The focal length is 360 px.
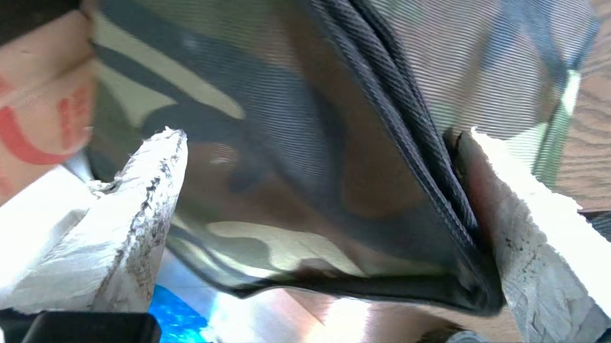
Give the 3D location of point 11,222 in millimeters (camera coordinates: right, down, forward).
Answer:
(-720, 125, 840)

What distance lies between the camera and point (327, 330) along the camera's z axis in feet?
2.583

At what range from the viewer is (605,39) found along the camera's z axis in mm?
202

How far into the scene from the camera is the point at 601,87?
0.218 m

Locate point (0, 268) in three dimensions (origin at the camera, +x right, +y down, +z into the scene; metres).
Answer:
(-0.711, 0.226, 0.799)

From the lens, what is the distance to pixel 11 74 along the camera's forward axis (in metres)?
0.391

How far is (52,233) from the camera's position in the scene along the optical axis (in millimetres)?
862

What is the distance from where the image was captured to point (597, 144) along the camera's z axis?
24.1 cm

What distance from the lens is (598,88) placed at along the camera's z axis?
220mm

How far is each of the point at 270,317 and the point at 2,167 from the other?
28.18 inches

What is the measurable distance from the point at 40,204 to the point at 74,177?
31.1 cm

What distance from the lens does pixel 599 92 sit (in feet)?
0.725

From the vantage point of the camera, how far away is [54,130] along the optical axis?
48.9 centimetres

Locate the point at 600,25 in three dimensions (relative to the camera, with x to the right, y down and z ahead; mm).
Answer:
(163, -81, 199)

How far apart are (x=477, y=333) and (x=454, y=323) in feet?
0.097
